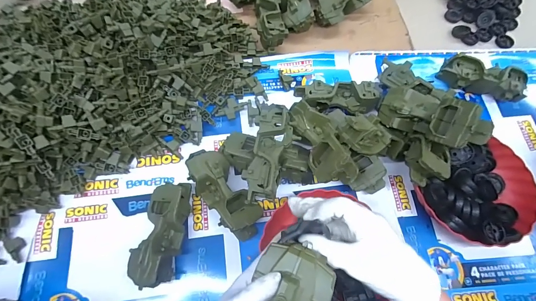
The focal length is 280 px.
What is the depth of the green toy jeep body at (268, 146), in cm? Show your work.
Edges: (272, 104), (272, 199)
Real span ≈ 17.4 cm
Apparent span = 199 - 104 = 95 px
Distance = focal length · real span / apparent span = 280 · 17.4 / 95 = 51.3 cm
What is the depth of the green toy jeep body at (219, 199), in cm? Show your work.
Edges: (194, 153), (253, 235)
Real span ≈ 20.0 cm
Apparent span = √((253 - 194)² + (235 - 153)²) = 101 px
Distance = focal length · real span / apparent span = 280 · 20.0 / 101 = 55.4 cm
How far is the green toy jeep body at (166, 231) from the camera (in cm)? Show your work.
Edges: (171, 183), (140, 289)
Real span ≈ 20.5 cm
Apparent span = √((171 - 140)² + (289 - 183)²) = 110 px
Distance = focal length · real span / apparent span = 280 · 20.5 / 110 = 52.2 cm
